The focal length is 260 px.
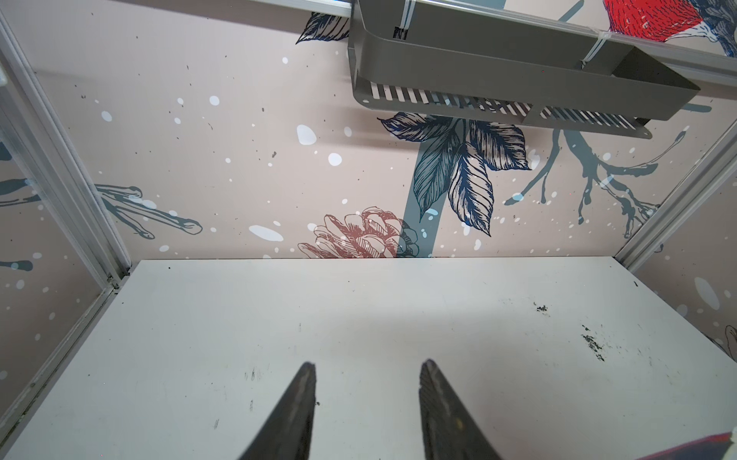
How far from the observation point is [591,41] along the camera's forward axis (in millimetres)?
355

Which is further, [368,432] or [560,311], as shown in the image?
[560,311]

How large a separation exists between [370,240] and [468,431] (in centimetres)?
50.4

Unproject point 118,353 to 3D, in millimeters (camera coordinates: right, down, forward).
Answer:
(-346, 168, 359)

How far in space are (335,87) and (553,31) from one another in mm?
302

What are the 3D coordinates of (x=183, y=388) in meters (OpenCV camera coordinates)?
(-0.241, 0.201, 0.339)

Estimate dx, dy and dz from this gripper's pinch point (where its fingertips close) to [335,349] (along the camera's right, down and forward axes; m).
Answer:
(-0.049, 0.132, 0.312)

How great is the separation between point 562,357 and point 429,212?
13.06 inches

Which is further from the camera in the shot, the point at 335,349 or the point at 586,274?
the point at 586,274

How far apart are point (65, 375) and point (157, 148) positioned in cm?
30.5

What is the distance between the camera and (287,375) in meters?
0.37

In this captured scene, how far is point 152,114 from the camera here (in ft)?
1.22

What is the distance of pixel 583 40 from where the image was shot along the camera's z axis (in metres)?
0.35

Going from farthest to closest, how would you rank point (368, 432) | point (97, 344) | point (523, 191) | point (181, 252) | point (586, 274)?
point (586, 274) > point (523, 191) > point (181, 252) > point (97, 344) > point (368, 432)

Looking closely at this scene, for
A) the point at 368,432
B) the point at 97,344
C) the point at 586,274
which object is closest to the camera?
the point at 368,432

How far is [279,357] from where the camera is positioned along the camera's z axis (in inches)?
15.18

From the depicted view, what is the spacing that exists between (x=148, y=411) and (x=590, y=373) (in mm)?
647

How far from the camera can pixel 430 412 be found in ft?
0.26

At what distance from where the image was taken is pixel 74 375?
1.093 feet

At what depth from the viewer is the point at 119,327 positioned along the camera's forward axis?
38.5 cm

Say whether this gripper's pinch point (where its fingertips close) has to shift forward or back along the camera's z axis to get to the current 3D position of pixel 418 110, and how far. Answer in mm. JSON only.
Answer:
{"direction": "forward", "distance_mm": 185}

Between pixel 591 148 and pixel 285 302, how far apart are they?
2.174ft

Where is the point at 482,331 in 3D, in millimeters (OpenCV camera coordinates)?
(206, 180, 465)

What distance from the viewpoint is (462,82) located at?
0.26m

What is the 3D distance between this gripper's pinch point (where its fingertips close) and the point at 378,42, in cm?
23.6

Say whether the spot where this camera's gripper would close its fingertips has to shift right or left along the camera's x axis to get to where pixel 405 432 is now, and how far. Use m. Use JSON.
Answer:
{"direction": "right", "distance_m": 0.050}
